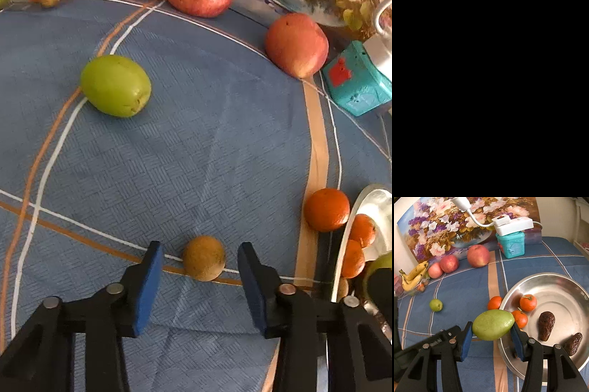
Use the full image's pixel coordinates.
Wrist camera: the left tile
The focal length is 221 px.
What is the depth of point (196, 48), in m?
0.172
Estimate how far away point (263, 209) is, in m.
0.155
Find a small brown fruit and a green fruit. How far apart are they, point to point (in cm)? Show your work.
Small brown fruit: pixel (203, 258), depth ~ 11.5 cm
Green fruit: pixel (115, 85), depth ~ 11.1 cm
Difference across the image ~ 11.0 cm
Depth difference = 11.5 - 11.1 = 0.4 cm
Total distance = sqrt(difference across the image**2 + depth difference**2) = sqrt(11.0**2 + 0.4**2) = 11.0 cm
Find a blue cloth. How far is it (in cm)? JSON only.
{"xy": [195, 151], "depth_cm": 14.7}
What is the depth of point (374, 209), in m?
0.202
